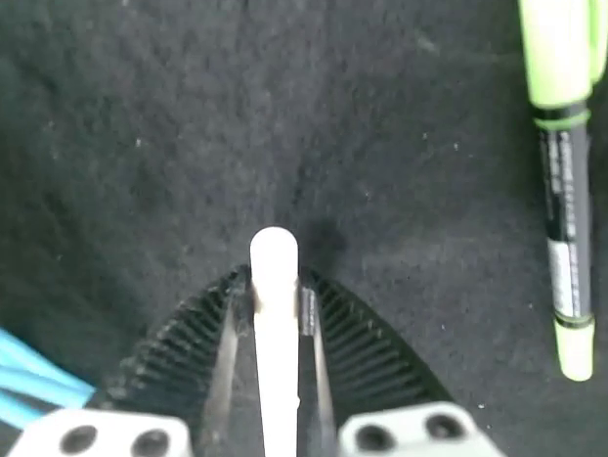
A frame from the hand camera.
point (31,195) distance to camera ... 127 millimeters.
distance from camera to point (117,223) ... 131 millimeters.
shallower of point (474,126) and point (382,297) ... Point (474,126).
